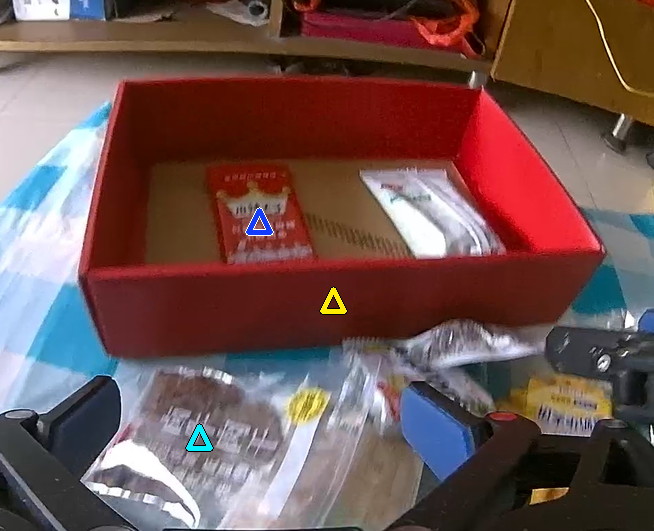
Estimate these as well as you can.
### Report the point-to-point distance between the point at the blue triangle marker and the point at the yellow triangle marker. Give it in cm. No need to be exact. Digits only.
10

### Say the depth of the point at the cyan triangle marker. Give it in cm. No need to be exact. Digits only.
22

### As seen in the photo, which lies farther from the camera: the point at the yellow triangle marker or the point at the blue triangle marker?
point at the blue triangle marker

